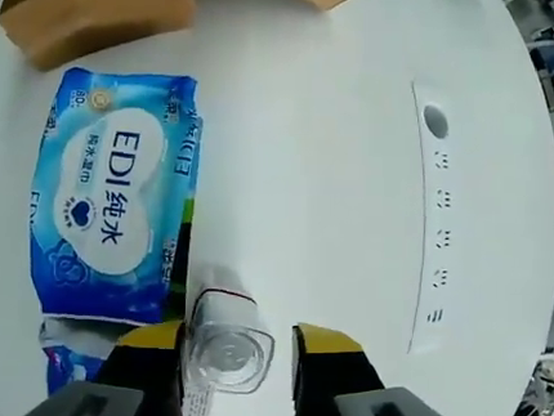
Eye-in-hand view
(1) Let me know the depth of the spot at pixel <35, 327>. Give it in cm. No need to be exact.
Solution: 15 centimetres
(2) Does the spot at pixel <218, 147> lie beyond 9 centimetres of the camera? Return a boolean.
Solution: True
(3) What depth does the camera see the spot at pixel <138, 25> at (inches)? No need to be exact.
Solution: 7 inches
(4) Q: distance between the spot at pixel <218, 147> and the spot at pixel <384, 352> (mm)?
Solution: 248 millimetres
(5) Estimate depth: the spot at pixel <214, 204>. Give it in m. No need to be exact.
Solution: 0.20 metres
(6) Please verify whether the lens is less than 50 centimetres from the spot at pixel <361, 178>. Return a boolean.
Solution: True
